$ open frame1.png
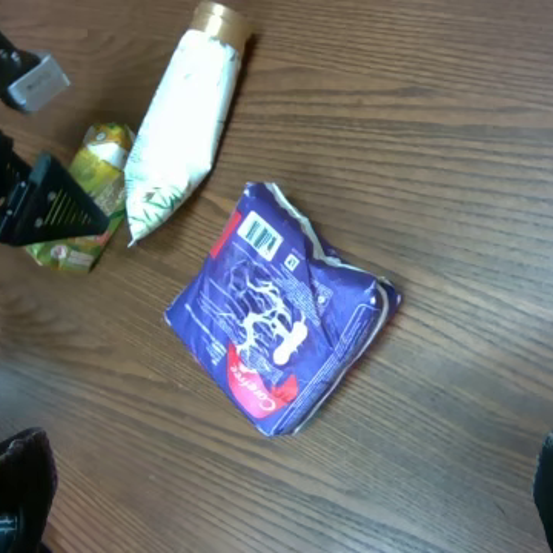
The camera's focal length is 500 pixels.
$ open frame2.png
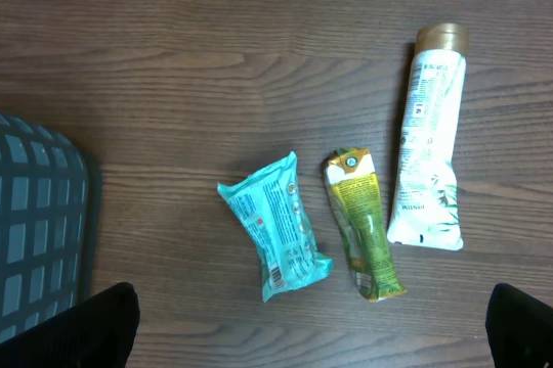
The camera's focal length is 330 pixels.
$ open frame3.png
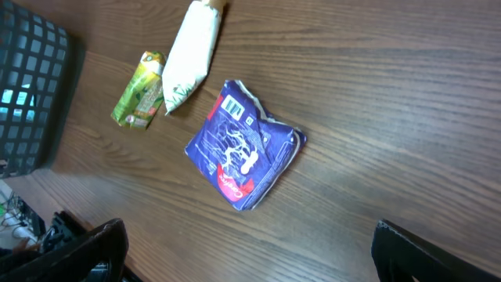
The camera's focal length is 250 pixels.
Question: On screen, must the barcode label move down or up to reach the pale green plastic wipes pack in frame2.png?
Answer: up

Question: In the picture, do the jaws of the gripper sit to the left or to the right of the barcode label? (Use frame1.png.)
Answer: right

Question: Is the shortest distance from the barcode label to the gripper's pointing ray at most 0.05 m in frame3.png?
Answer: yes

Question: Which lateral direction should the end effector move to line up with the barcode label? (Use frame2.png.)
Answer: left

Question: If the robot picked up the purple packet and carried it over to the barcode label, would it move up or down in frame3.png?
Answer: up

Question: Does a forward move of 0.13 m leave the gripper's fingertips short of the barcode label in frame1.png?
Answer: yes

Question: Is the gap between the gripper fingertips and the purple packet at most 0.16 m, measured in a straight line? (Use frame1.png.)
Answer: no

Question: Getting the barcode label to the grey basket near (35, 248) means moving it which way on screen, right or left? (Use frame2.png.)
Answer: left

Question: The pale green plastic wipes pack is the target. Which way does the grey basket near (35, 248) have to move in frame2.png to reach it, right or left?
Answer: right

